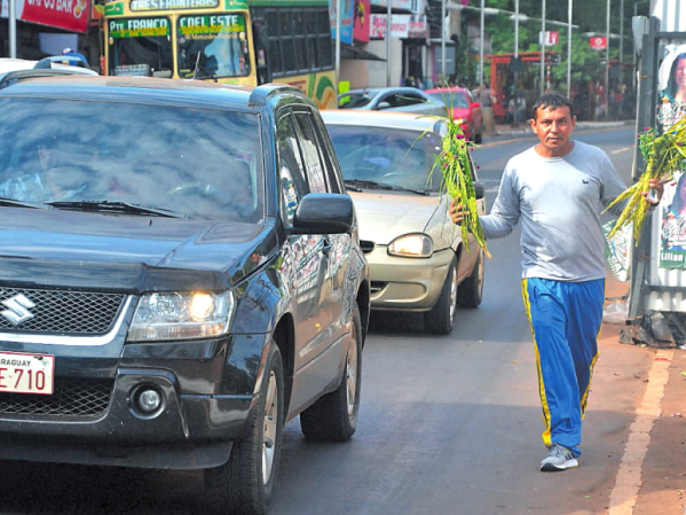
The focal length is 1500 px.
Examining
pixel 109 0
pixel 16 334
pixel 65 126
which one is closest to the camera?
pixel 16 334

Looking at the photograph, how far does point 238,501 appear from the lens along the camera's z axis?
5.64 m

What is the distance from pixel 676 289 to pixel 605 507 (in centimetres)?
496

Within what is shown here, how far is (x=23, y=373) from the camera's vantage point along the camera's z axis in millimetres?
5180

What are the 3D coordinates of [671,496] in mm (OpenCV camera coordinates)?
(1452, 1053, 6617)

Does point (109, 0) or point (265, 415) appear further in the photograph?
point (109, 0)

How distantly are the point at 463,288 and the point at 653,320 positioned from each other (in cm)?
224

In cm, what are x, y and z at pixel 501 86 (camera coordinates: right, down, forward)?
(765, -826, 7250)

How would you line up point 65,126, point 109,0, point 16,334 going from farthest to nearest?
point 109,0
point 65,126
point 16,334

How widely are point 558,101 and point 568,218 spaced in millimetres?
576

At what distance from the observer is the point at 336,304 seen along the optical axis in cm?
705

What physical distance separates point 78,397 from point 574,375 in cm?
284

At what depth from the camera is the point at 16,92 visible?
6.66 meters

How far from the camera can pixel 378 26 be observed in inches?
2429

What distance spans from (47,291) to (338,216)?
144 centimetres

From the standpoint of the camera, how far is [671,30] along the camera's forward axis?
1115cm

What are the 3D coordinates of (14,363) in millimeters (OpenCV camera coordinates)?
(-1133, 363, 5164)

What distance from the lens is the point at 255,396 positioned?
5453 millimetres

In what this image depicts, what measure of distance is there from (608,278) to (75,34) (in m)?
19.2

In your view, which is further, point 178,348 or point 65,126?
point 65,126

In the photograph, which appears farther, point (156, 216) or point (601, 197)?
point (601, 197)

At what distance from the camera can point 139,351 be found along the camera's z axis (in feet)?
16.9

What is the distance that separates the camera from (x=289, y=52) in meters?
30.2
